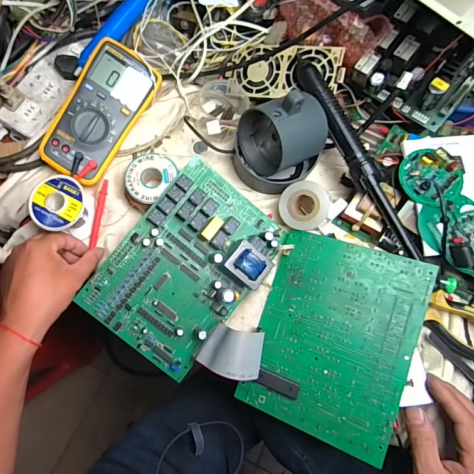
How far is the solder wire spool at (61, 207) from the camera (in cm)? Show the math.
Opposite edges: (29, 197), (94, 215)
Physical span ≈ 8.3 cm
Span in the image = √((94 - 29)² + (215 - 197)²) = 67 px
Focal length ≈ 350 px
Depth = focal length · physical span / span in the image = 350 · 8.3 / 67 = 43.4 cm
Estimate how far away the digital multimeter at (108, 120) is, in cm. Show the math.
Opposite edges: (134, 51), (63, 174)
Physical span ≈ 18.7 cm
Span in the image = √((134 - 63)² + (174 - 51)²) = 142 px
Depth = focal length · physical span / span in the image = 350 · 18.7 / 142 = 46.1 cm
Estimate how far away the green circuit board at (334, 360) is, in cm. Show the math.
Opposite edges: (365, 246), (306, 433)
Physical span ≈ 22.2 cm
Span in the image = √((365 - 306)² + (433 - 246)²) = 196 px
Depth = focal length · physical span / span in the image = 350 · 22.2 / 196 = 39.6 cm
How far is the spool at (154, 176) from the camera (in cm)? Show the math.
Opposite edges: (165, 156), (128, 198)
Physical span ≈ 7.3 cm
Span in the image = √((165 - 128)² + (198 - 156)²) = 56 px
Depth = focal length · physical span / span in the image = 350 · 7.3 / 56 = 45.6 cm
